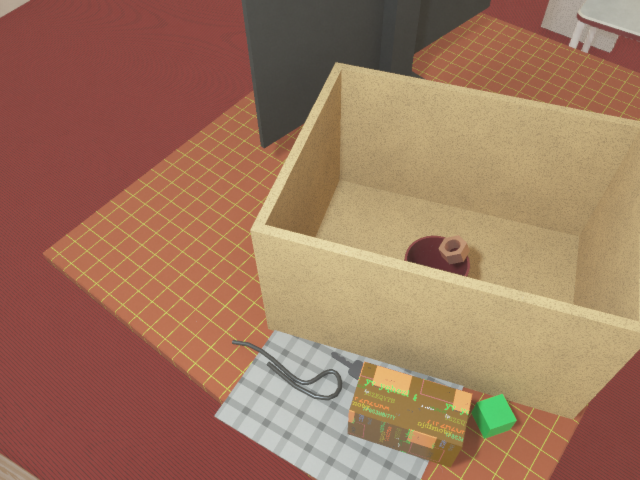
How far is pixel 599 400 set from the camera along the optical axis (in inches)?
66.82

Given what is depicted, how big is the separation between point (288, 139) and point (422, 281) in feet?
1.65

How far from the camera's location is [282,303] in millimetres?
722

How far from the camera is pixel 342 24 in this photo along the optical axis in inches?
32.71

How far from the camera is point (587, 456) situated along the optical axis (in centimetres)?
160.3

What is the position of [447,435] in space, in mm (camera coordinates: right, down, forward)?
(136, 208, 622)

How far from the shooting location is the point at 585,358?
1.971 feet

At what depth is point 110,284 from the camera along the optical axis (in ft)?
2.76

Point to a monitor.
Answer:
(329, 36)

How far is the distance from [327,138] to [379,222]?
17.0 cm

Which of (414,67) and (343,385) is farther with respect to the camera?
(414,67)

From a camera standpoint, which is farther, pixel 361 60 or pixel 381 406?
pixel 361 60

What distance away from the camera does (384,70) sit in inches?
37.45

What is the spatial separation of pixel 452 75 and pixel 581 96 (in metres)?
0.24

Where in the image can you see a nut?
[451,245]

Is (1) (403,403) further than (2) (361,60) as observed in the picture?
No

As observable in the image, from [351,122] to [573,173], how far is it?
313mm

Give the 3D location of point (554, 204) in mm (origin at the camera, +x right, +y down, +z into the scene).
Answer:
(338, -51, 841)

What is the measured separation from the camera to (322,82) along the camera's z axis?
2.884ft
